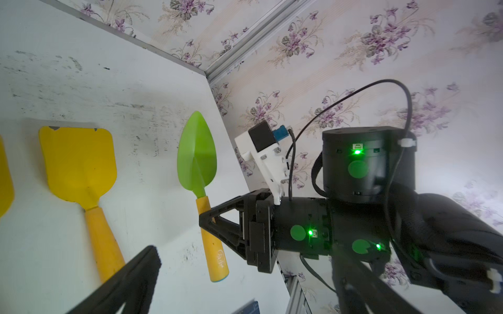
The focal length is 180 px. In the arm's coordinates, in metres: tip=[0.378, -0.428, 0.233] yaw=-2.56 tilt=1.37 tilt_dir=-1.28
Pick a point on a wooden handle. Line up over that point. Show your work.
Wooden handle: pixel (109, 258)
Going straight down, the gripper lands at: (80, 292)
Error right in the image ≈ 0.004 m
Error up in the image ≈ 0.028 m
Image right, in the arm's axes = (cos(yaw), sin(yaw)) = (cos(-2.56), sin(-2.56)) = (-0.836, -0.549)
Image up, in the arm's axes = (-sin(yaw), cos(yaw)) = (0.549, -0.836)
Move = error right × image right + error up × image up = 0.004 × (-0.836, -0.549) + 0.028 × (0.549, -0.836) = (0.012, -0.026) m
New position = tip + move = (0.378, -0.428) + (0.012, -0.026) = (0.390, -0.454) m
Length of the move = √(0.012² + (-0.026)²) = 0.029 m
Lined up already (within 0.02 m)? 0.029 ≥ 0.02, so no
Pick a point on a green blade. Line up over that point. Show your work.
Green blade: pixel (196, 159)
Going straight down, the gripper lands at: (80, 292)
Error right in the image ≈ 0.019 m
Error up in the image ≈ 0.129 m
Image right, in the arm's axes = (cos(yaw), sin(yaw)) = (cos(-2.56), sin(-2.56)) = (-0.836, -0.549)
Image up, in the arm's axes = (-sin(yaw), cos(yaw)) = (0.549, -0.836)
Move = error right × image right + error up × image up = 0.019 × (-0.836, -0.549) + 0.129 × (0.549, -0.836) = (0.055, -0.118) m
New position = tip + move = (0.378, -0.428) + (0.055, -0.118) = (0.433, -0.546) m
Length of the move = √(0.055² + (-0.118)²) = 0.130 m
Lined up already (within 0.02 m)? 0.130 ≥ 0.02, so no
